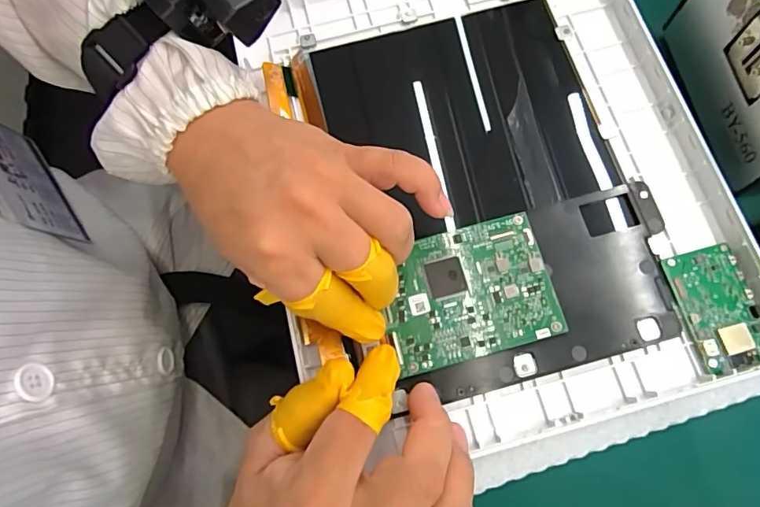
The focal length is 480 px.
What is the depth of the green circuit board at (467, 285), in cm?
25.8
